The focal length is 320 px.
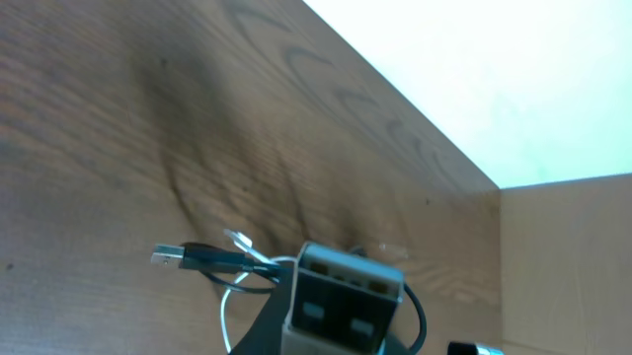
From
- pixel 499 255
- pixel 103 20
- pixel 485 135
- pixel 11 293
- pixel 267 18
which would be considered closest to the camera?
pixel 11 293

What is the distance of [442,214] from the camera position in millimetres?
681

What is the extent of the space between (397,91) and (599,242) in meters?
0.608

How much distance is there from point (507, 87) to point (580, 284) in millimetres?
526

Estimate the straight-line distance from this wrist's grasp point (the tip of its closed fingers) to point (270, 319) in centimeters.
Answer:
3.0

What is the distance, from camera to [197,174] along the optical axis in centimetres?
32.7

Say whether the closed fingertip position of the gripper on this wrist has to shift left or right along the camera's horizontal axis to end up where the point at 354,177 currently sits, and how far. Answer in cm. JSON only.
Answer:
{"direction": "right", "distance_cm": 5.5}

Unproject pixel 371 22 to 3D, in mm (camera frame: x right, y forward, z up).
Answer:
(80, 484, 237)

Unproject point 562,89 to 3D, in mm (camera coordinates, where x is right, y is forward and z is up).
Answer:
(418, 544, 153)

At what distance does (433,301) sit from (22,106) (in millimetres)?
645

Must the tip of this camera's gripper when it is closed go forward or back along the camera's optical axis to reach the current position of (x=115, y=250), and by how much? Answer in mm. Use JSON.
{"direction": "forward", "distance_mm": 174}

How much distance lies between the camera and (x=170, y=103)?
0.316 metres

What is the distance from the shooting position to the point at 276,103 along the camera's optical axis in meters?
0.408

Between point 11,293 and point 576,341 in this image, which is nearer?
point 11,293

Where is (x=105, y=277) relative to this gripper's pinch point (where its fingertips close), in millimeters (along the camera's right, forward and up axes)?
(-175, 166, -48)

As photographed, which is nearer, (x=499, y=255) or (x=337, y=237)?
(x=337, y=237)

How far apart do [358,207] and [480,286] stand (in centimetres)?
47.8

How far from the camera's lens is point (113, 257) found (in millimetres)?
267

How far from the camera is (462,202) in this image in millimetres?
754

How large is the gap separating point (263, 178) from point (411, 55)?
337mm

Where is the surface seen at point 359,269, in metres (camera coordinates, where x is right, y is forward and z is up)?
(0.008, 0.065, -0.019)

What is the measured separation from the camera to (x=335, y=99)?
489 mm

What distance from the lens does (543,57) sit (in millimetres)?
490

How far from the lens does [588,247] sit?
0.753 m

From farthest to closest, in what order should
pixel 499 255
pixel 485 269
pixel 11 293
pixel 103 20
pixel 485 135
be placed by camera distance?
1. pixel 499 255
2. pixel 485 269
3. pixel 485 135
4. pixel 103 20
5. pixel 11 293

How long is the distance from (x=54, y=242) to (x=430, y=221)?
0.583m

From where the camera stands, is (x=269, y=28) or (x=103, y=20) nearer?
(x=103, y=20)
